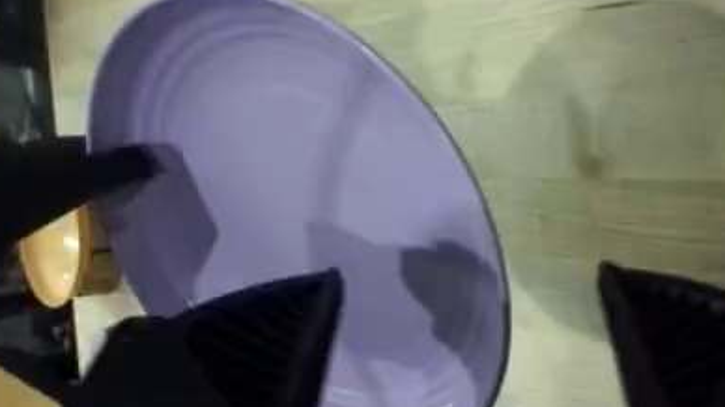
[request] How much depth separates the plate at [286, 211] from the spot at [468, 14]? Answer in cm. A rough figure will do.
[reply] 16 centimetres
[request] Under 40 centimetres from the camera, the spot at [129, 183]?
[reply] yes
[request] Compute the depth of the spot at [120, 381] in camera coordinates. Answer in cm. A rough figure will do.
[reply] 15 centimetres
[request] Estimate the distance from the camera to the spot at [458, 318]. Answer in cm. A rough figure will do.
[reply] 21 centimetres
